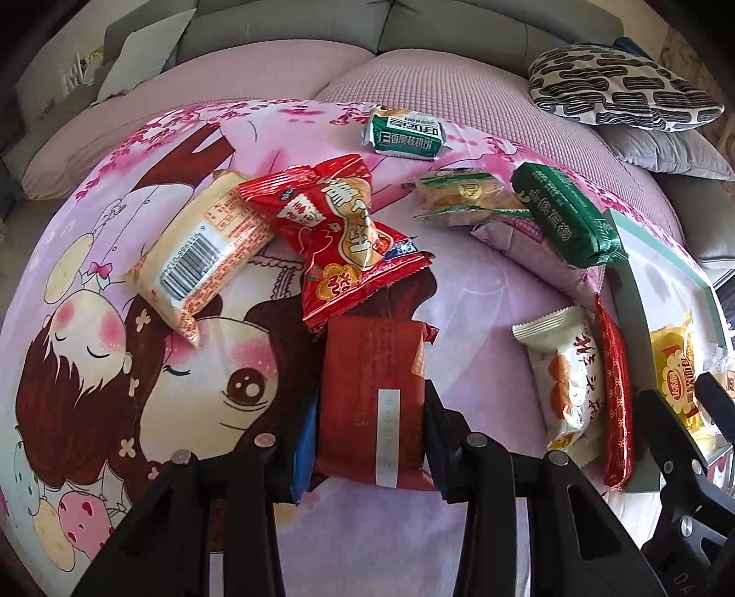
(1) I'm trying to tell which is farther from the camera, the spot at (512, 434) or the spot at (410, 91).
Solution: the spot at (410, 91)
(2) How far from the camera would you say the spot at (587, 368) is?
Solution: about 115 mm
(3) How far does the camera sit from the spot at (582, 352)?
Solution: about 118 mm
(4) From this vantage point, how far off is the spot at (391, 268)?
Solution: about 131 mm
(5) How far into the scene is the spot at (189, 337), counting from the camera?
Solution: about 117 mm
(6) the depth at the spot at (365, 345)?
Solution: about 109 mm
